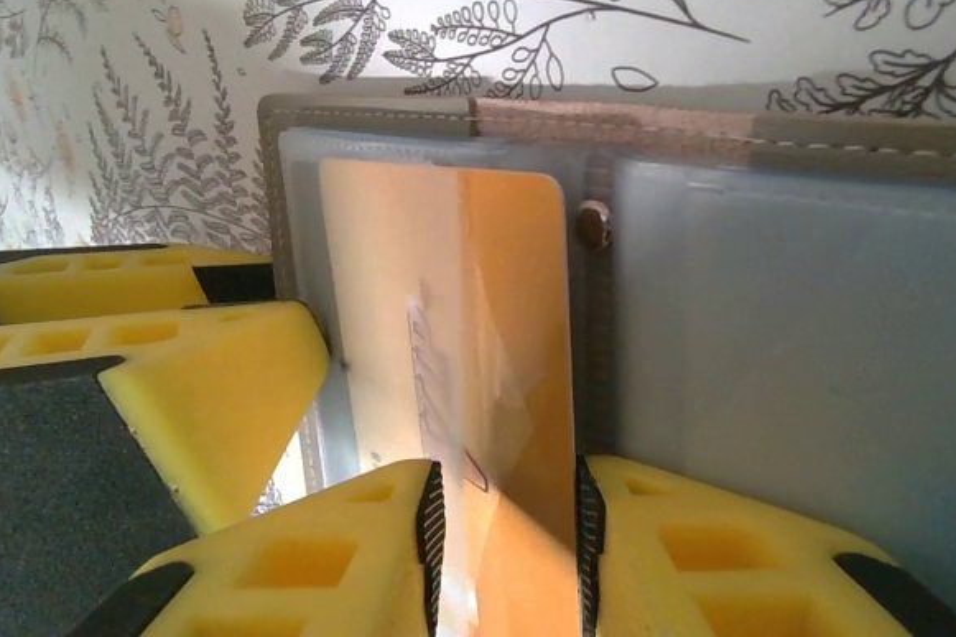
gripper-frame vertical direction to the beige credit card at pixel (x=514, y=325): up
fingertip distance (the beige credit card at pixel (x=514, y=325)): 1.0 inches
